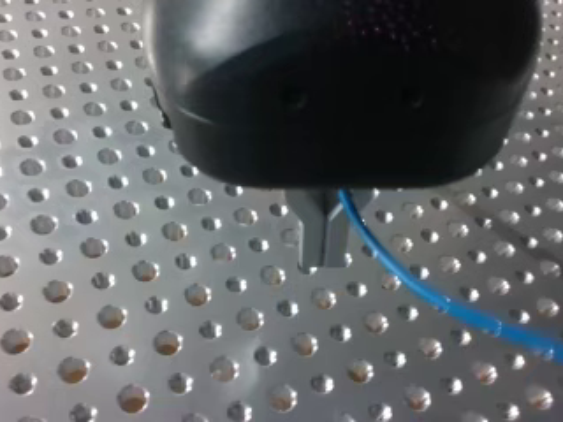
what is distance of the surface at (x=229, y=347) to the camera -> 17.4 centimetres.
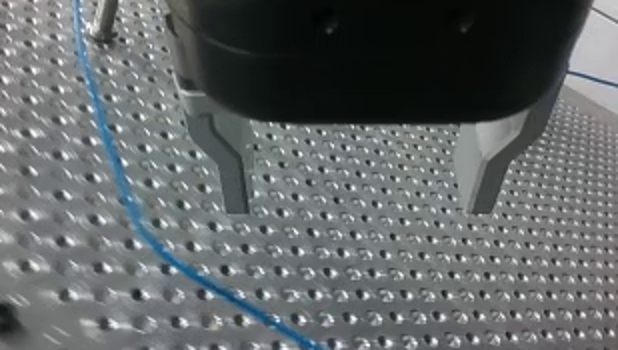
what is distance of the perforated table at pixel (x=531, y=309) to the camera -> 36.0 centimetres.
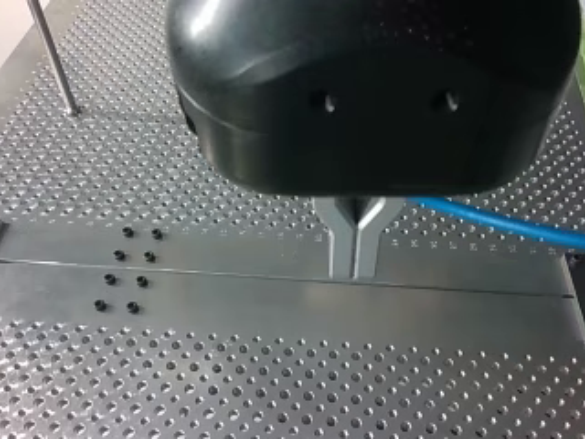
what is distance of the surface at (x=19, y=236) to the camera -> 58.0 centimetres.
